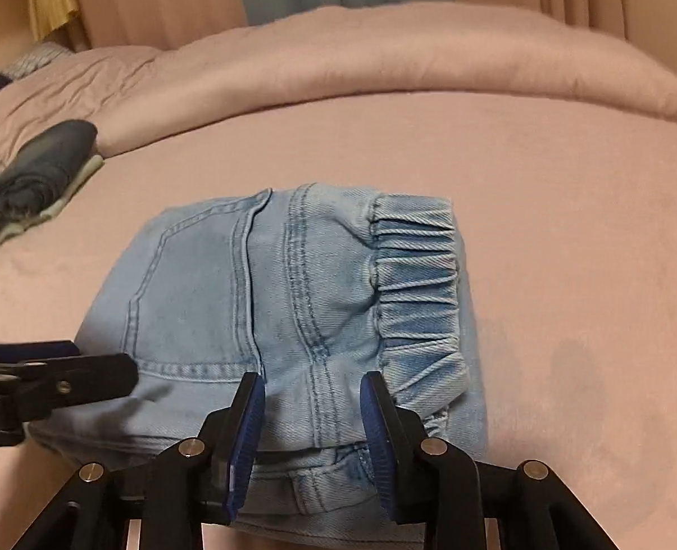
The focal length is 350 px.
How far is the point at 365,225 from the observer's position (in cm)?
14.3

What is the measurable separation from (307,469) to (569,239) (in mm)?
232

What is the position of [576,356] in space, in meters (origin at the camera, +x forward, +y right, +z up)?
(0.153, 0.129, -0.041)

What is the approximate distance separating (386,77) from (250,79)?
0.672 feet

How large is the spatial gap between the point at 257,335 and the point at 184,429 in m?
0.053

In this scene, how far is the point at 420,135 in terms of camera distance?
1.182 feet

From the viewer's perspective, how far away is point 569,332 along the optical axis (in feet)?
0.540

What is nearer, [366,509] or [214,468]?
[214,468]

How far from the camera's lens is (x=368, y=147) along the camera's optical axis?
35.8 centimetres

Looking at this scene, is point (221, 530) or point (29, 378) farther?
point (221, 530)

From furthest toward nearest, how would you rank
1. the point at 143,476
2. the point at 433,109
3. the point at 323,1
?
the point at 323,1 → the point at 433,109 → the point at 143,476

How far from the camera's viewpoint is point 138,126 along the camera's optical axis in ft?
1.665

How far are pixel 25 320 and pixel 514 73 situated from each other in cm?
71.0

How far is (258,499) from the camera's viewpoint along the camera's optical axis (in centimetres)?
11.7

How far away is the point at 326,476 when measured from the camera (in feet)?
0.377

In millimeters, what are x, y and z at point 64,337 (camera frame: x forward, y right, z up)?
(238, -245, -53)

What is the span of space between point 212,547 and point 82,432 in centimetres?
8.9

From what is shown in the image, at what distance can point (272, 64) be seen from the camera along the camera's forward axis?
462 mm

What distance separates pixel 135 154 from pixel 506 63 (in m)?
0.628

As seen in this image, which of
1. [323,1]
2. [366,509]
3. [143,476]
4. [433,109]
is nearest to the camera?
[143,476]

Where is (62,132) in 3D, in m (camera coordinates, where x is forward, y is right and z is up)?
(0.455, -0.504, 0.276)

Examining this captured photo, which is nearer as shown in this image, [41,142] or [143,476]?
[143,476]

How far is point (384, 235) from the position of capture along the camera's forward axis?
0.460ft
